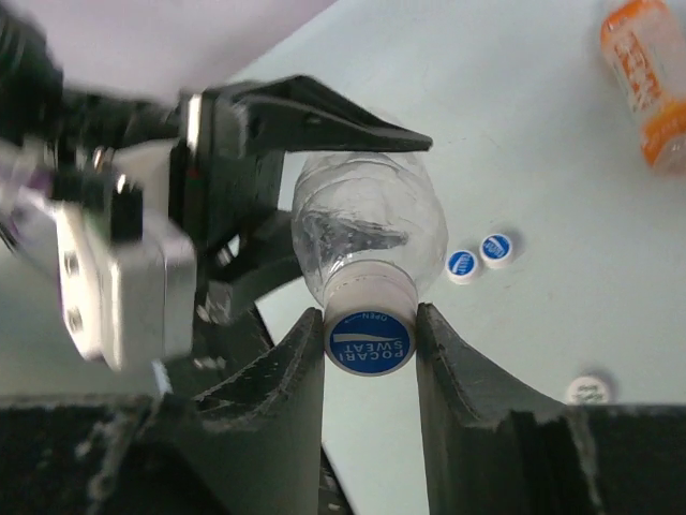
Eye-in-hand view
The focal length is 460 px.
From the camera, how far is the surface at x=537, y=367 in centimetres? A rough figure will do.
Answer:
37 cm
Is the surface at x=509, y=196 less than 30 cm out from the lens?
Answer:
no
which one is more distant the surface at x=148, y=41 or the surface at x=394, y=308
Answer:
the surface at x=148, y=41
At what distance from the camera does the surface at x=654, y=130 appear in centimetres? A rough figure will do.
Answer:
36 cm
